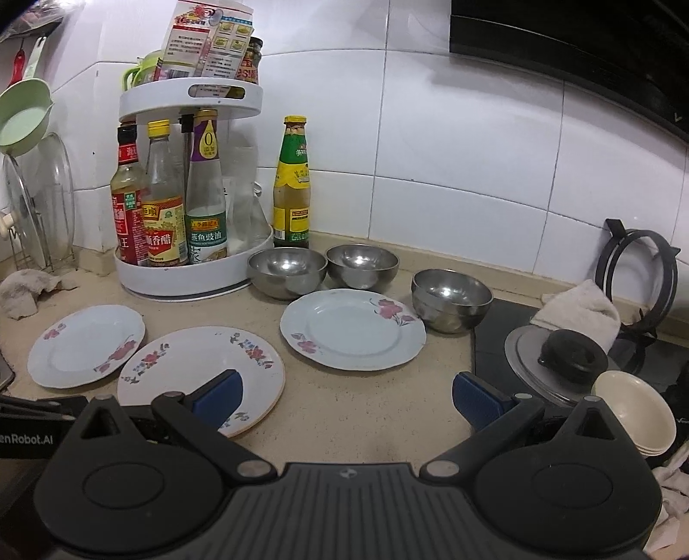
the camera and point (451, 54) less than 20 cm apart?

no

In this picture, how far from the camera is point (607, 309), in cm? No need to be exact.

About 41 cm from the camera.

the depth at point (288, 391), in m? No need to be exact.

The depth is 0.29 m.

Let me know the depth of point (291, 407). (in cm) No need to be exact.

28 cm, roughly.

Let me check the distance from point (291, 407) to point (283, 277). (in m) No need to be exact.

I'd say 0.19 m.

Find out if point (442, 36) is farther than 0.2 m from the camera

yes

